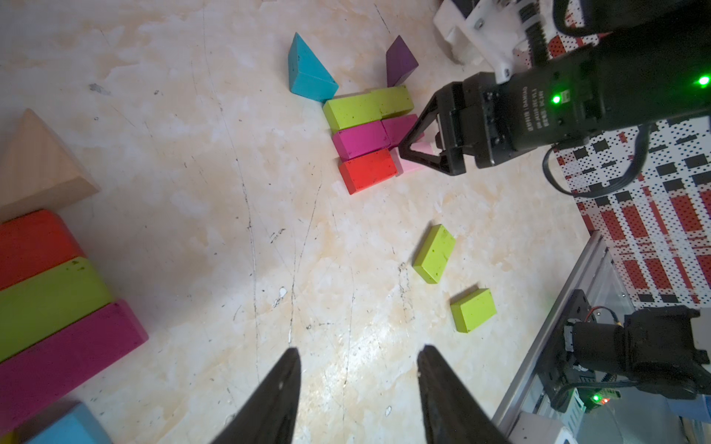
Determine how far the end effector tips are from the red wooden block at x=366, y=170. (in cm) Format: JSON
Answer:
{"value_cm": 19}
